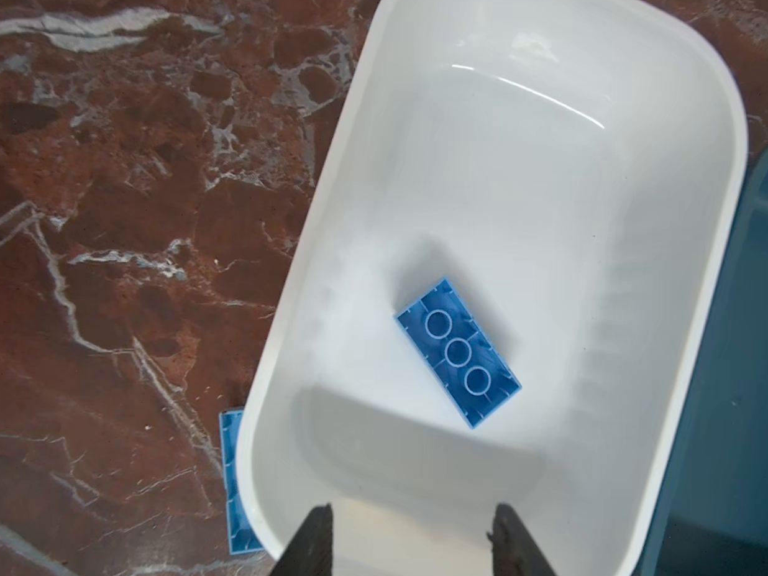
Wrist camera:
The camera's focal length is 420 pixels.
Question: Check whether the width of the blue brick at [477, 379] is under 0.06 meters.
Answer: yes

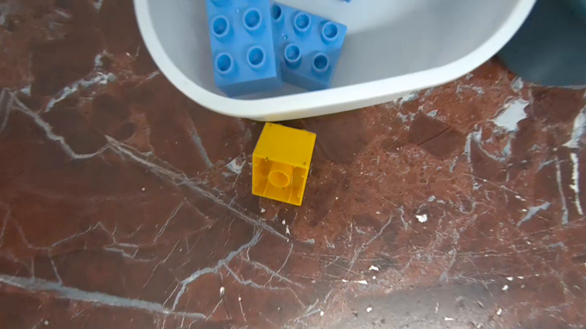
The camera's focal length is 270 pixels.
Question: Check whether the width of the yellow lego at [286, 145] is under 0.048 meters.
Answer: yes

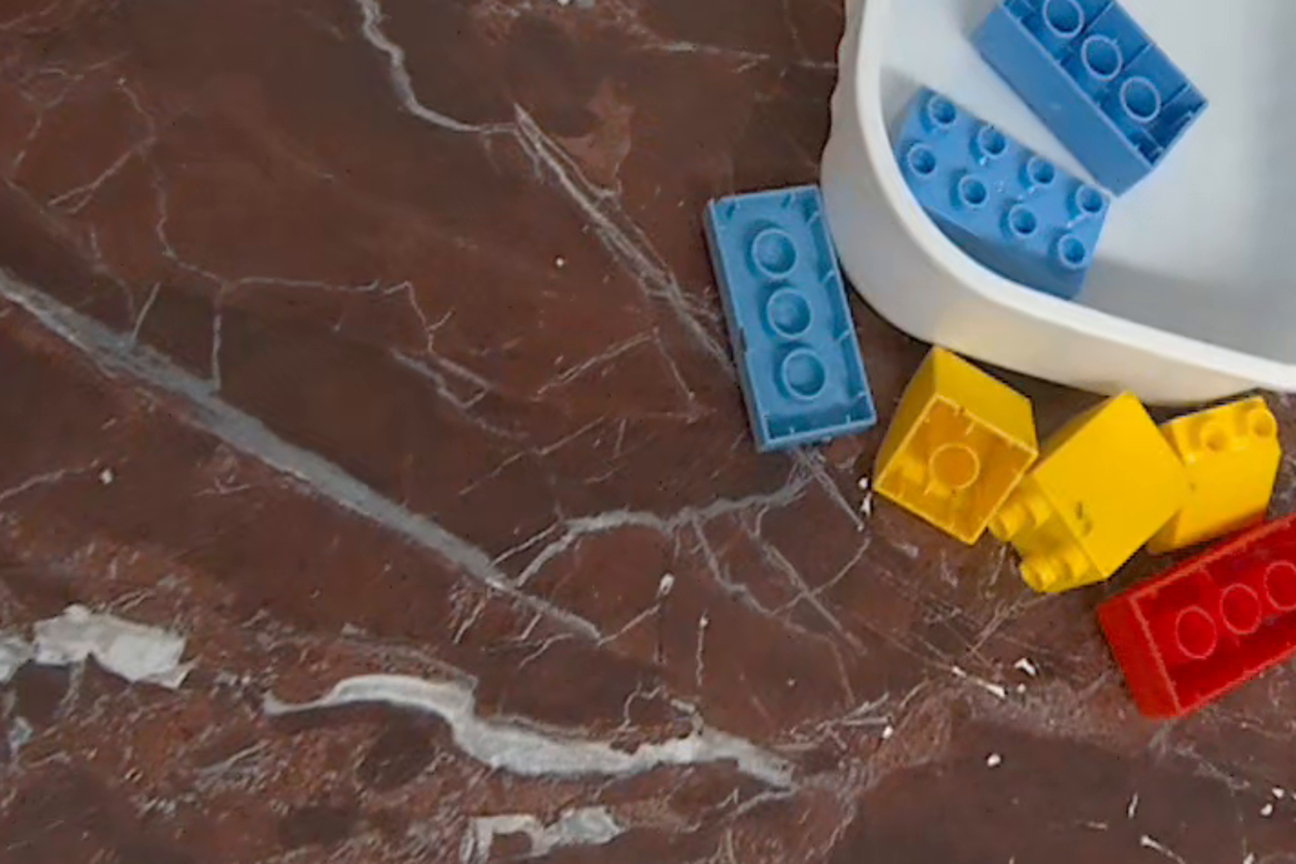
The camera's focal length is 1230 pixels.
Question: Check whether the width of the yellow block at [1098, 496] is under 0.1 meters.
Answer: yes

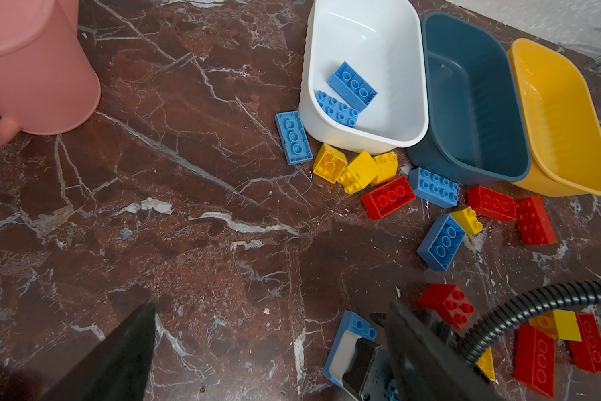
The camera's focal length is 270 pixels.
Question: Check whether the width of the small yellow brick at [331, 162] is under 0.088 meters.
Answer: yes

